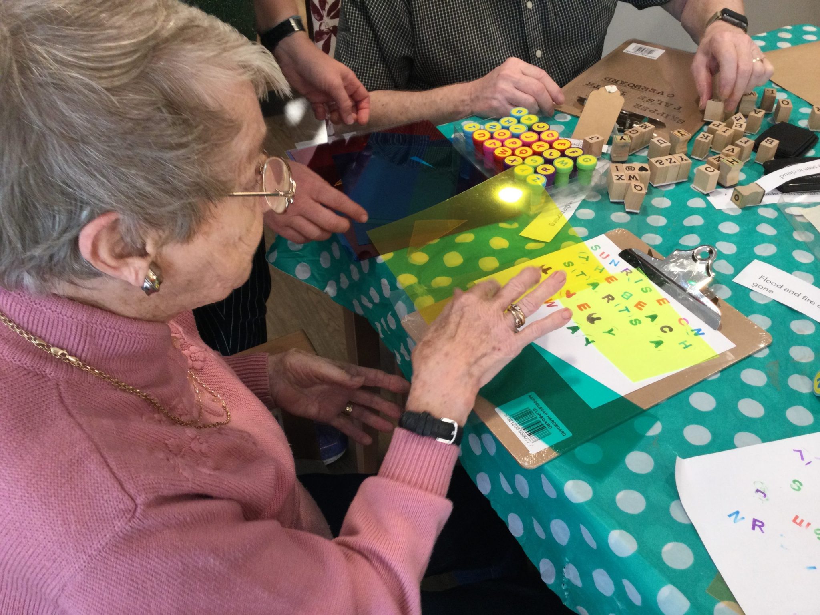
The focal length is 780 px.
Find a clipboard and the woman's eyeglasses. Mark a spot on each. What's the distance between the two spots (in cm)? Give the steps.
Clipboard: pixel (648, 393), depth ≈ 70.4 cm
Woman's eyeglasses: pixel (275, 184), depth ≈ 66.4 cm
Difference across the image ≈ 37.9 cm
Depth difference = 70.4 - 66.4 = 4.0 cm
Total distance = √(difference across the image² + depth difference²) = √(37.9² + 4.0²) = 38.1 cm
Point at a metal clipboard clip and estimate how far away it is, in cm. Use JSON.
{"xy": [682, 278], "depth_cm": 79.7}
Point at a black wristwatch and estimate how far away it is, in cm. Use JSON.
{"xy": [431, 426], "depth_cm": 70.1}
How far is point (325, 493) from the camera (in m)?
0.93
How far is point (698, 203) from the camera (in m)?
0.92
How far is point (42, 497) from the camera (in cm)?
52.3
